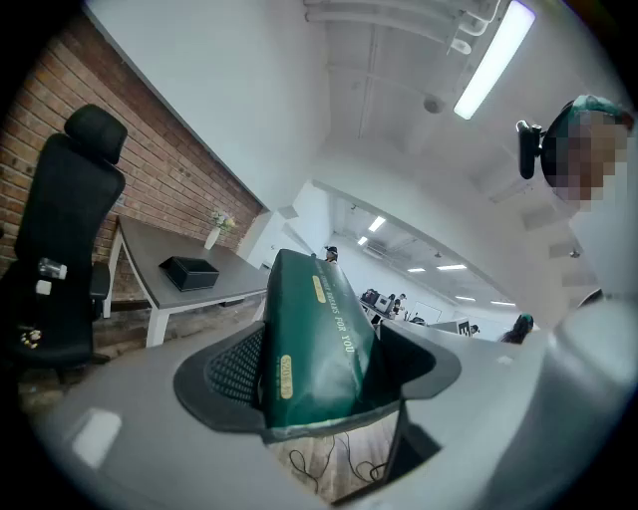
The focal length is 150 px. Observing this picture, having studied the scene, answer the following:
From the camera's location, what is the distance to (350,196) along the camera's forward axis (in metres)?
1.842

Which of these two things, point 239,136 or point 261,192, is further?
point 261,192

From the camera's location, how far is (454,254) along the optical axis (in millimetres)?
1611

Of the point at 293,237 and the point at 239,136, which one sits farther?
the point at 293,237

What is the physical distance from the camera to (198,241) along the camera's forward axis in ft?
3.586

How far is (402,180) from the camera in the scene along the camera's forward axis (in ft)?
5.731

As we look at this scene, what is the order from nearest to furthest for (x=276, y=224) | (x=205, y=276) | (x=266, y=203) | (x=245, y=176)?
(x=205, y=276) → (x=245, y=176) → (x=266, y=203) → (x=276, y=224)

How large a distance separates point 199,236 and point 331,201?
11.025ft

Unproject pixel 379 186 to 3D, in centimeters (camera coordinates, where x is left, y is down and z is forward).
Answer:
(-76.6, -85.6, 177.3)

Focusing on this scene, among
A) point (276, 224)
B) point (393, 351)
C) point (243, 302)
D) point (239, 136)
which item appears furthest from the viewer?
point (243, 302)

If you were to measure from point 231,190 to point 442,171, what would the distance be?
2.698 metres

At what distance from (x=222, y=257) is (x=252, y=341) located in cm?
133.5

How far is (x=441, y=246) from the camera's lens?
5.428ft

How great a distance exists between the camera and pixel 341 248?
5845mm

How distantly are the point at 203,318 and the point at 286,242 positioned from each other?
6.796ft

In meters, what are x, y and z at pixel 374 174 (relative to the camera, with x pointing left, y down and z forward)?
(-0.722, -1.040, 1.800)

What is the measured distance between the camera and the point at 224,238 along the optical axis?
1.452 meters

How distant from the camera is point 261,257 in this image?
201.5cm

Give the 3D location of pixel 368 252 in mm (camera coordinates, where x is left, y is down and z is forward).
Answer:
(-1879, -24, 5660)

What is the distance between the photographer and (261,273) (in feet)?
4.657

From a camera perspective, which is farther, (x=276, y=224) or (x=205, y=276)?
(x=276, y=224)

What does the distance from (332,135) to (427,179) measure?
1.528m

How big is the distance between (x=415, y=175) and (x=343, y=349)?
7.817ft
